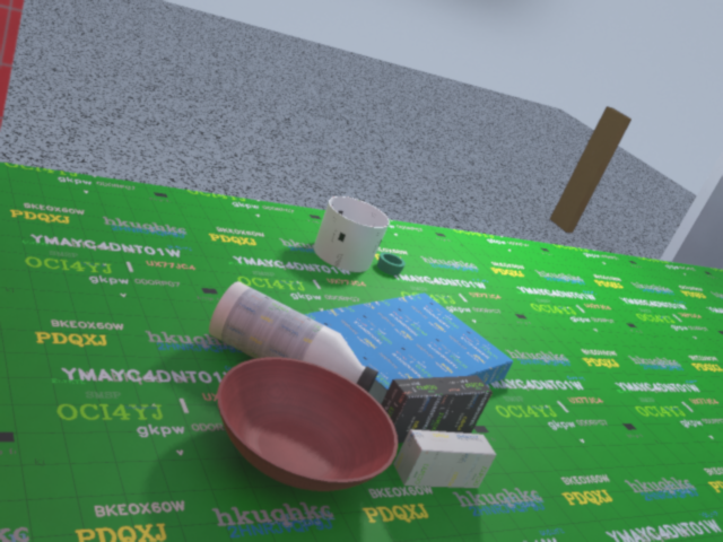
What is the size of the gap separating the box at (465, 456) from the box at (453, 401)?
0.028 m
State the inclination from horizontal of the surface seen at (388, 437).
64°
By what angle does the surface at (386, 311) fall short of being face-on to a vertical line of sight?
0°
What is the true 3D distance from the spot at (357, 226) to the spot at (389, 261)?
0.118 m
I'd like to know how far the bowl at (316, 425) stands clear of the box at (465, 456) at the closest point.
0.018 m
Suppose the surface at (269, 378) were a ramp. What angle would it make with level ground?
55°
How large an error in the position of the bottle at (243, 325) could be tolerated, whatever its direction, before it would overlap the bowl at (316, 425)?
0.008 m
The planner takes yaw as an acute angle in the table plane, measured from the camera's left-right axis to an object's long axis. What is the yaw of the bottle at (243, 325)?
20°
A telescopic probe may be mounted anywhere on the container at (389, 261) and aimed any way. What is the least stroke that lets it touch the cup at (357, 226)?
0.010 m
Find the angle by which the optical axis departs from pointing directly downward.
66°
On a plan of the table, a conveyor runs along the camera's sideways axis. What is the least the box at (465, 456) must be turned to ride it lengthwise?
20°
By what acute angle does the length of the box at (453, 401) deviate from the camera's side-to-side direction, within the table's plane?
31°
